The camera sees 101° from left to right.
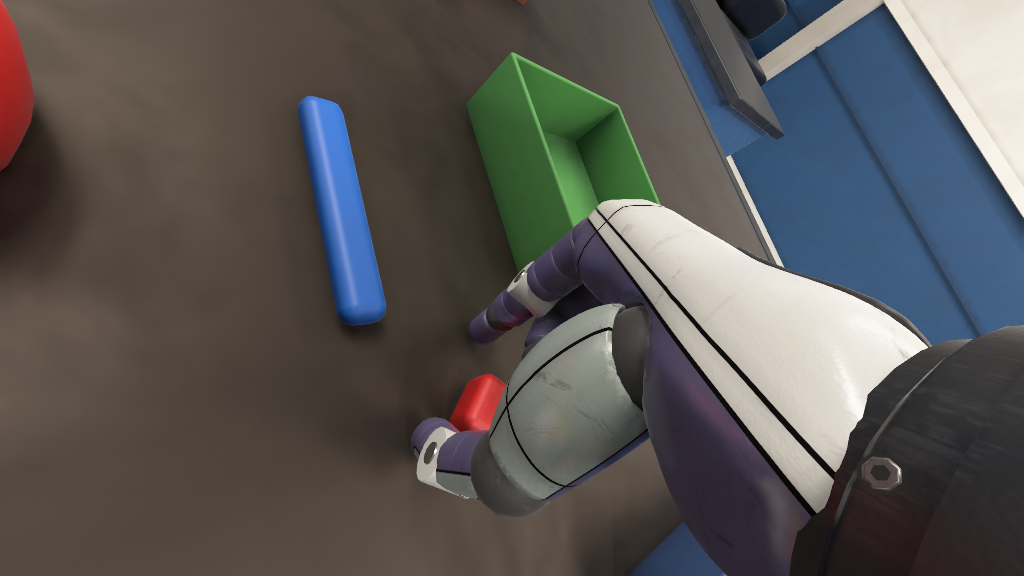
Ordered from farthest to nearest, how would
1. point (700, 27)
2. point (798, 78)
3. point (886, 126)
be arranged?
point (798, 78)
point (886, 126)
point (700, 27)

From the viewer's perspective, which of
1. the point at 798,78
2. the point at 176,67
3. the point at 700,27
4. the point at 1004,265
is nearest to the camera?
the point at 176,67

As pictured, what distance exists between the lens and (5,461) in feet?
0.32

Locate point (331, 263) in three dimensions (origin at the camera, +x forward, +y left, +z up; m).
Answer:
(0.157, 0.066, 0.009)

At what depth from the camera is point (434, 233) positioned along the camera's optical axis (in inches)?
8.12

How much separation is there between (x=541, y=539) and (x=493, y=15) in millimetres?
353

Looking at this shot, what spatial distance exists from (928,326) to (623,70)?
4.49 metres

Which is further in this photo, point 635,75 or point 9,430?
point 635,75

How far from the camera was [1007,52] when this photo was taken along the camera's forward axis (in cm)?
314.6

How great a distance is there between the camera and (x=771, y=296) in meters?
0.06

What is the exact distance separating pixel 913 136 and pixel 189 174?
4959 millimetres

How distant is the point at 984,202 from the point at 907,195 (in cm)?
44.7

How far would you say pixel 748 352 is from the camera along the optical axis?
0.198ft

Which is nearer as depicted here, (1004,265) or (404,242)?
(404,242)

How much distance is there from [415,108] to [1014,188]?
475.1cm

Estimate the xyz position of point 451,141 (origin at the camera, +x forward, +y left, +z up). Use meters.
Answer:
(0.241, 0.034, 0.083)

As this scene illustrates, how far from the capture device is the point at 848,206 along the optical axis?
383.5 centimetres

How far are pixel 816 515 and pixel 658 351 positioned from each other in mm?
30

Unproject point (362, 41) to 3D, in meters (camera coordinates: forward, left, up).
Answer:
(0.224, 0.079, 0.130)

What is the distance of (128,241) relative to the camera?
0.414ft

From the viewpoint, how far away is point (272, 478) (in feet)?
0.42

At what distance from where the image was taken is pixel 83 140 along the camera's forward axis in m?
0.13

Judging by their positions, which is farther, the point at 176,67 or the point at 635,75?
the point at 635,75
